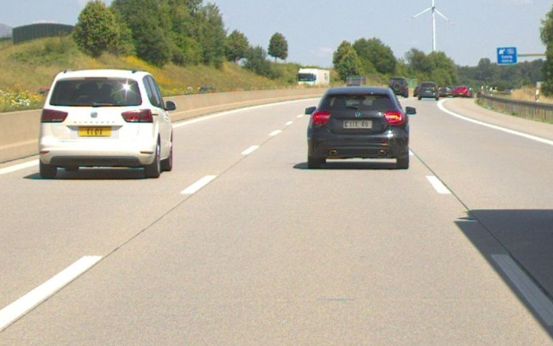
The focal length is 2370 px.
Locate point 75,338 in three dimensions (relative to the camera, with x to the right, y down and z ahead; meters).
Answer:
(-1.18, 0.96, 13.95)

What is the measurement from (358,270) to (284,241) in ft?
11.4

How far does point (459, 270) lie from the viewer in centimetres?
1868

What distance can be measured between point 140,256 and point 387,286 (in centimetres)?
330

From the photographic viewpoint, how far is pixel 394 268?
1903 centimetres

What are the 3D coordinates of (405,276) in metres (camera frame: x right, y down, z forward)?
(1.00, 0.80, 18.32)

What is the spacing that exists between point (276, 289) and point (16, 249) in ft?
15.1

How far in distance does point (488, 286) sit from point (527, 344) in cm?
372

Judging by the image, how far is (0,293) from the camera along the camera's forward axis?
1674 cm

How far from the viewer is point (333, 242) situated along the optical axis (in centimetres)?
2202

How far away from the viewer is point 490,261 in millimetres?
19498

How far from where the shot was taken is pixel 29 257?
20.1 metres

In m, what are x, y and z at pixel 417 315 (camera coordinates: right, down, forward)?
(0.91, 0.92, 15.26)

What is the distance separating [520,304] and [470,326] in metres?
1.42

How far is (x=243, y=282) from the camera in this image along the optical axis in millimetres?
17785

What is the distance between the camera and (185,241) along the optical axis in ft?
72.3

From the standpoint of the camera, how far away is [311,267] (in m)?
19.2
